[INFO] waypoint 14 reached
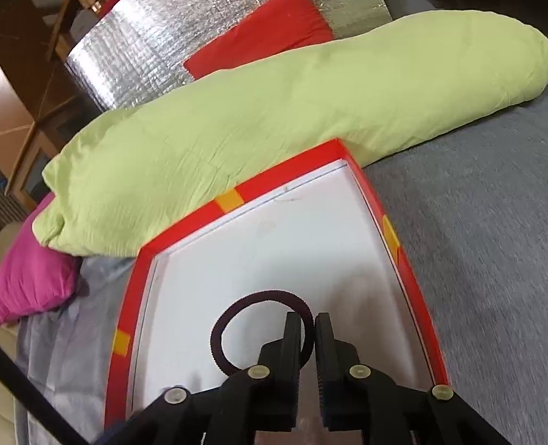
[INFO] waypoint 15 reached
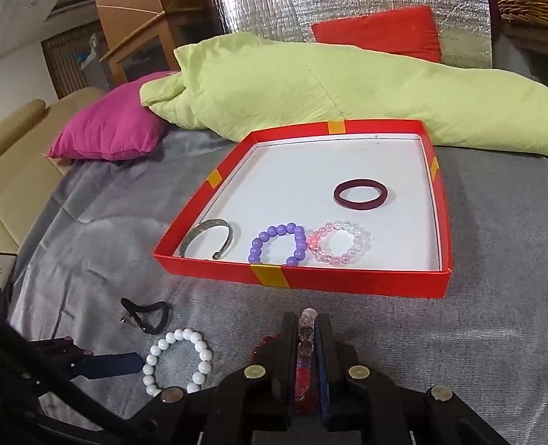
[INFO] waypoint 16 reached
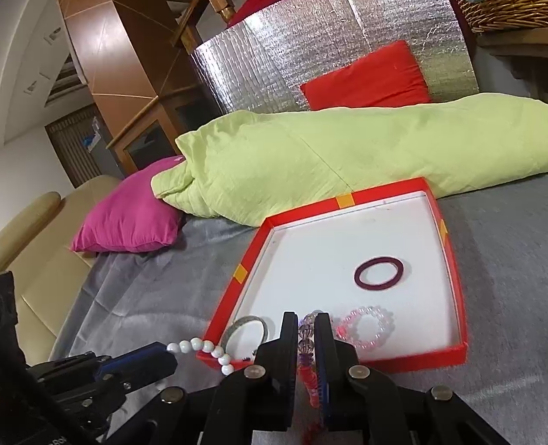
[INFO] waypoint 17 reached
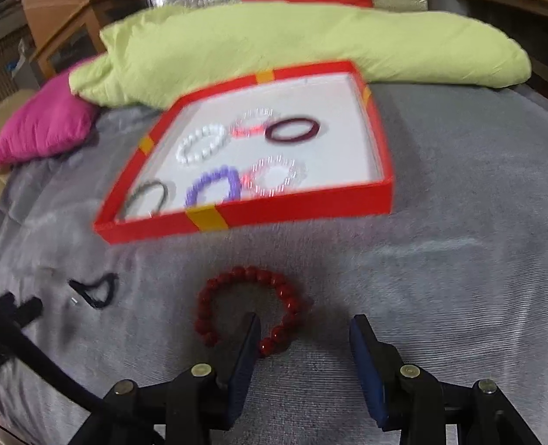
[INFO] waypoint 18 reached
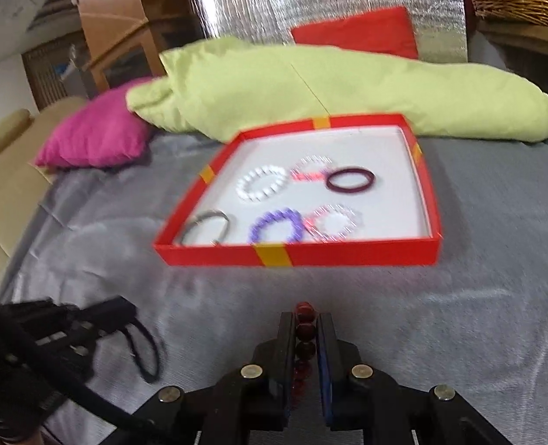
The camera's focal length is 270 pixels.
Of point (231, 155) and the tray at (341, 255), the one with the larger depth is point (231, 155).
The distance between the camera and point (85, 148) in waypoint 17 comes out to 0.521 m.
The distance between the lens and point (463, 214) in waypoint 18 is 0.208 m.
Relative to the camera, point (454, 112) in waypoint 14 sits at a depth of 0.192 m.
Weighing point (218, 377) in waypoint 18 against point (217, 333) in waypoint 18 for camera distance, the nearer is point (218, 377) in waypoint 18.
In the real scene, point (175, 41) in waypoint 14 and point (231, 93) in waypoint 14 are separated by 0.650 m, point to point.
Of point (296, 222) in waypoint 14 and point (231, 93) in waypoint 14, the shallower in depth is point (296, 222) in waypoint 14.
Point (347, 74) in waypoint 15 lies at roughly 0.350 m from the camera.
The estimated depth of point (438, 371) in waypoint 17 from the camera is 0.101 m.
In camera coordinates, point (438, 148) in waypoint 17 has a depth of 0.207 m.
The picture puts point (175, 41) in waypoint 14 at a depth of 0.658 m.
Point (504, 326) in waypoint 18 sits 0.120 m from the camera.
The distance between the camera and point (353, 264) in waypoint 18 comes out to 0.198 m.
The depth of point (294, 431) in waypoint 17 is 0.103 m.
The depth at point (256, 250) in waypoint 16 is 0.412 m.
